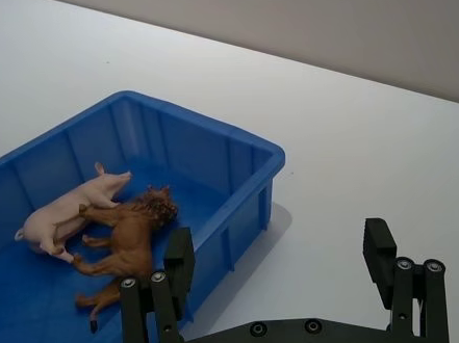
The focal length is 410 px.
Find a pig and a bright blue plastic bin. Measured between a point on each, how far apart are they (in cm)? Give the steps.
Pig: at (52, 223), depth ~ 29.9 cm
Bright blue plastic bin: at (8, 319), depth ~ 27.2 cm
Difference in the image plane ~ 6.0 cm
Depth difference = 29.9 - 27.2 = 2.7 cm
Distance = sqrt(difference in the image plane**2 + depth difference**2) = sqrt(6.0**2 + 2.7**2) = 6.6 cm
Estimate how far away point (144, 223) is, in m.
0.32
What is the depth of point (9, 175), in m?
0.30
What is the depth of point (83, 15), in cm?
72.0
